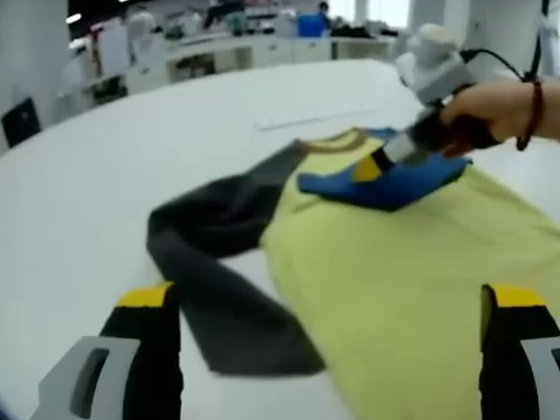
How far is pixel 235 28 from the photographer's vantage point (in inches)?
179.15

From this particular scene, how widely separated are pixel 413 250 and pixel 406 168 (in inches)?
5.69

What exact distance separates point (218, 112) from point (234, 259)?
0.428m

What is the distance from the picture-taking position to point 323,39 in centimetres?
210.0

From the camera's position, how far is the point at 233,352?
0.178 meters

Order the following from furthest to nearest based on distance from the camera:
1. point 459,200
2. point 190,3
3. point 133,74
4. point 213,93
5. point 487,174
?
point 190,3
point 133,74
point 213,93
point 487,174
point 459,200

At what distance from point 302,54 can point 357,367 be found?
8.277ft

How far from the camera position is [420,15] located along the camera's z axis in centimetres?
301.9

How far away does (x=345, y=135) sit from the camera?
1.389ft

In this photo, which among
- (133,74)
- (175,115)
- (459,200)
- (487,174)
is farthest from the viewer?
(133,74)

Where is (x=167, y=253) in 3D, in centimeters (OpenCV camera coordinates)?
(-9.7, 3.9, 20.5)

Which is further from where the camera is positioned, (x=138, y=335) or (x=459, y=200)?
(x=459, y=200)

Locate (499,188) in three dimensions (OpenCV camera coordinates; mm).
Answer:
(320, -23, 280)

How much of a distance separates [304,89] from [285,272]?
58.4 centimetres

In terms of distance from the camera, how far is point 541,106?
12.3cm

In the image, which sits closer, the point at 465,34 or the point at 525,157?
the point at 525,157

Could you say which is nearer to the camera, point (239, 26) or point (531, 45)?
point (531, 45)

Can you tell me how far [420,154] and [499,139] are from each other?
0.088 metres

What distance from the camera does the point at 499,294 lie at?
0.235ft

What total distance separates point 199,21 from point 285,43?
4086 millimetres

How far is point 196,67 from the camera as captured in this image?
4057 mm

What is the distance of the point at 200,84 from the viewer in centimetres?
81.4

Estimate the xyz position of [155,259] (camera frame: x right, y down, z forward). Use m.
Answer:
(-0.111, 0.046, 0.207)
